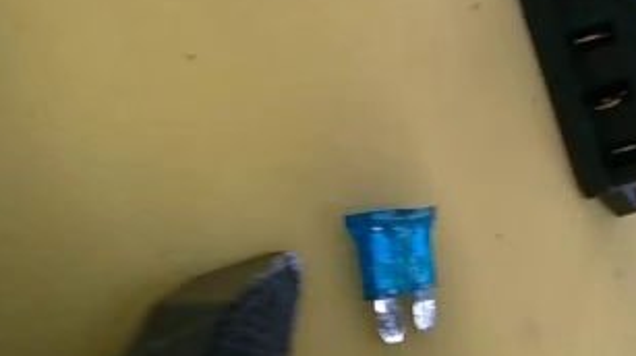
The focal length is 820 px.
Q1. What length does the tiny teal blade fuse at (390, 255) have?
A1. 20 mm.

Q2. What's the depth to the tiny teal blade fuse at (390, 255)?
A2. 117 mm.

